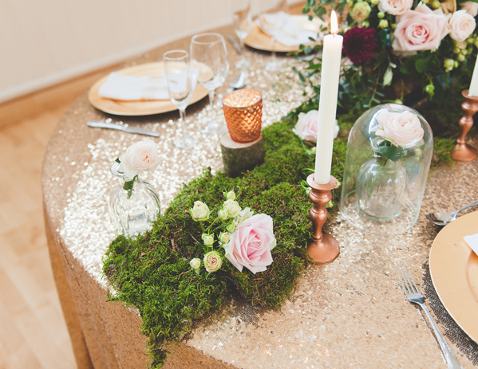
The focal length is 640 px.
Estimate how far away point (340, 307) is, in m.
1.094
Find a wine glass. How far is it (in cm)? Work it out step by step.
Pixel: (211, 69)
Endpoints: (207, 33), (215, 134)
Apparent size = sqrt((215 - 207)^2 + (134 - 33)^2) = 101 px
Real size ≈ 22.8 cm
Distance = focal length * real size / apparent size = 640 * 22.8 / 101 = 144.5 cm
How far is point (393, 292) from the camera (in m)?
1.112
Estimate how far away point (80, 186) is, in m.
1.362
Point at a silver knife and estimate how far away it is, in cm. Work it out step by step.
Pixel: (122, 128)
Endpoints: (86, 122), (159, 134)
Apparent size = sqrt((159 - 86)^2 + (134 - 122)^2) = 74 px
Real size ≈ 17.5 cm
Distance = focal length * real size / apparent size = 640 * 17.5 / 74 = 151.4 cm
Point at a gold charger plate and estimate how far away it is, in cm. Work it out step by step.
Pixel: (142, 103)
Endpoints: (88, 98), (206, 90)
Apparent size = sqrt((206 - 88)^2 + (98 - 90)^2) = 118 px
Real size ≈ 29.3 cm
Distance = focal length * real size / apparent size = 640 * 29.3 / 118 = 158.9 cm
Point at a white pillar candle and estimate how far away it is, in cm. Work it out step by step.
Pixel: (328, 103)
Endpoints: (321, 182), (334, 12)
Apparent size = sqrt((334 - 321)^2 + (182 - 12)^2) = 170 px
Real size ≈ 27.3 cm
Distance = focal length * real size / apparent size = 640 * 27.3 / 170 = 102.8 cm
